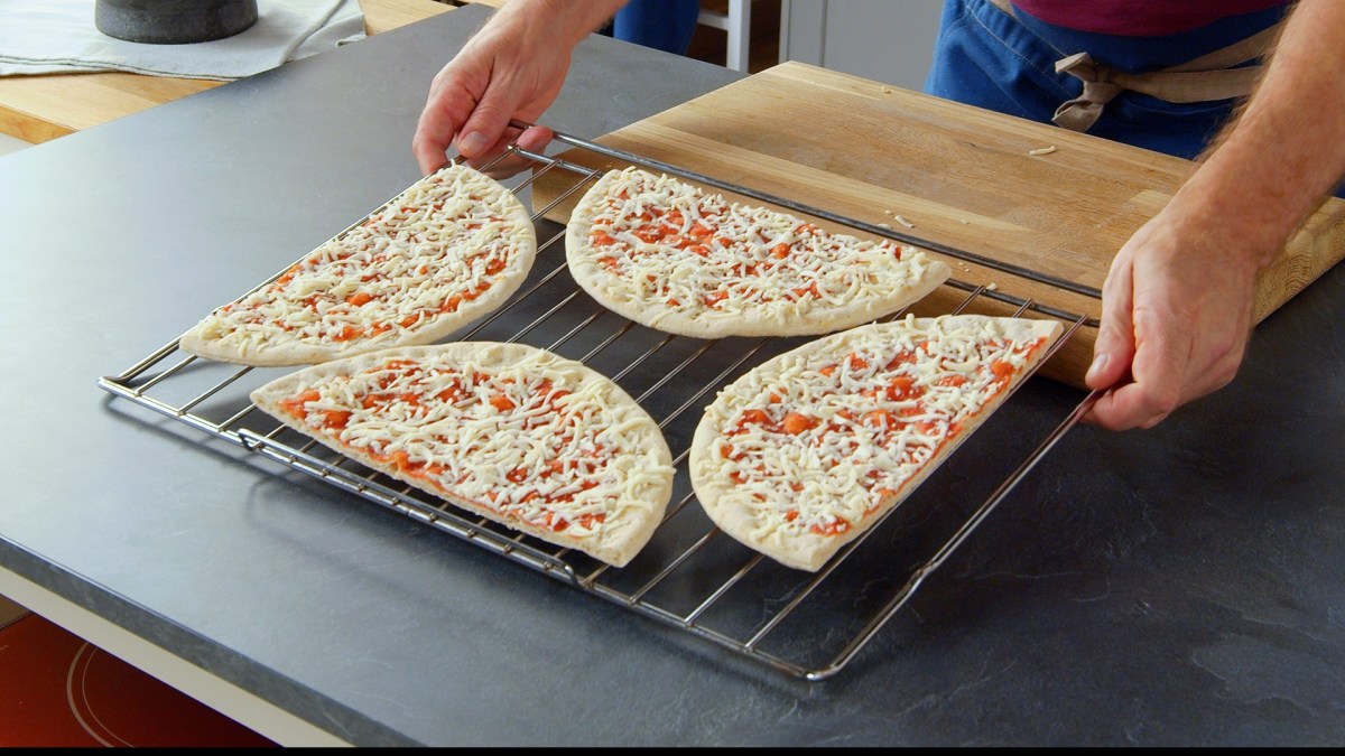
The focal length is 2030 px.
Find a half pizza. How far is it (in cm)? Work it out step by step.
Position in the image: (493, 439)
Edges: (256, 390), (671, 487)
Apparent size = sqrt((671 - 256)^2 + (487 - 390)^2) = 426 px
Actual size: about 22.0 cm
Distance = focal length * actual size / apparent size = 2030 * 22.0 / 426 = 104.8 cm
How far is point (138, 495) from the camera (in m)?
1.048
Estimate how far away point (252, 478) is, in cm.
106.0
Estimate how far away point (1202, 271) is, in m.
1.061
